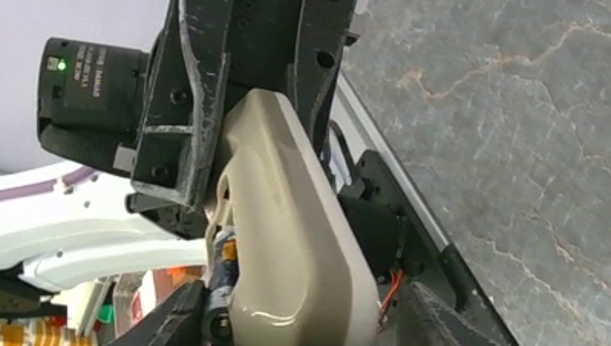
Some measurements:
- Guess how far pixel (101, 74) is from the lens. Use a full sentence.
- Pixel (101, 74) appears at a camera distance of 33.6 cm.
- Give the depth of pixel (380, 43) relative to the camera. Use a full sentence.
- The z-distance from the camera to pixel (380, 43) is 65.5 cm.
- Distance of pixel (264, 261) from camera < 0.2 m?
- Yes.
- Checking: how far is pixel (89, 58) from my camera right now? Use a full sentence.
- From the viewpoint of this photo, pixel (89, 58) is 33.7 cm away.
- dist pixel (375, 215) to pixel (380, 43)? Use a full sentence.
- From pixel (375, 215) to pixel (380, 43) it is 20.6 cm.
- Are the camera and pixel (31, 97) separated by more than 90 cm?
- No.
